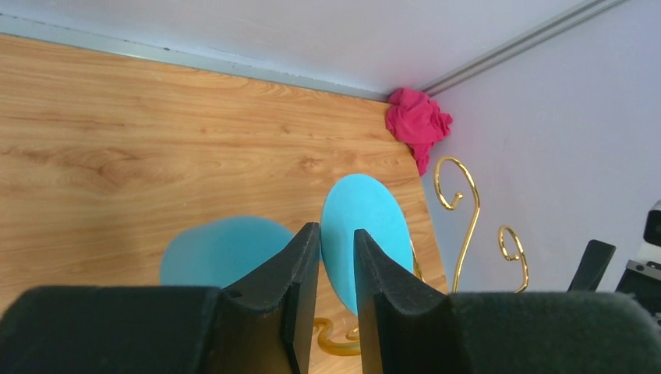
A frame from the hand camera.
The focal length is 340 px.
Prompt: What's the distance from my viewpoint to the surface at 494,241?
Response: 81.1 cm.

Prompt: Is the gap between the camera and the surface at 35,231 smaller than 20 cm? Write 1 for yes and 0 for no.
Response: 0

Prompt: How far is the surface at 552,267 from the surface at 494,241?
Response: roughly 13.0 cm

